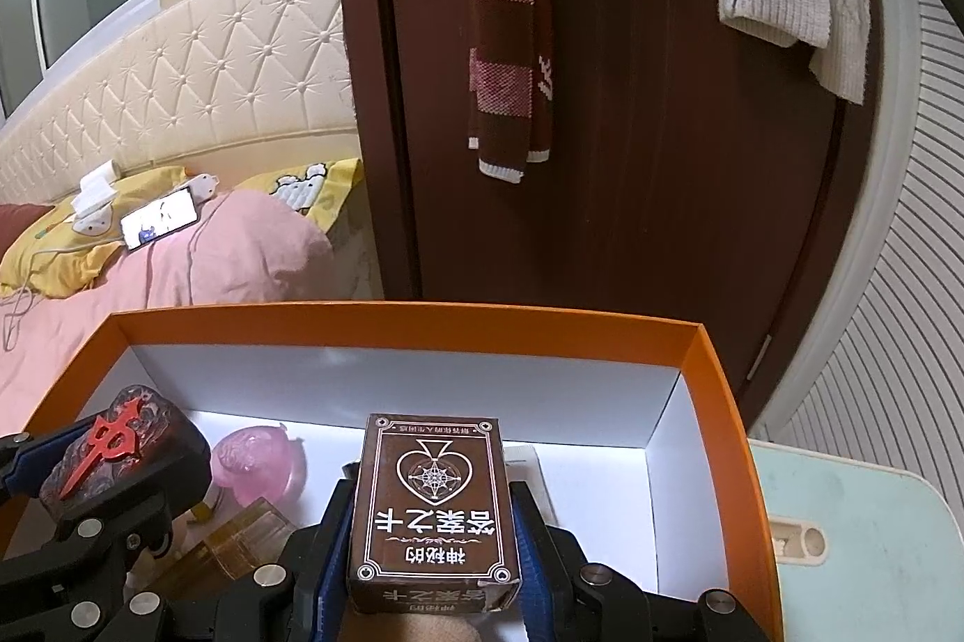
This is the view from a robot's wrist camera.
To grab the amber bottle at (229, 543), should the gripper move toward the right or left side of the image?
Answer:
Left.
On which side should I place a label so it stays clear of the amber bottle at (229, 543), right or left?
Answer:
Right.
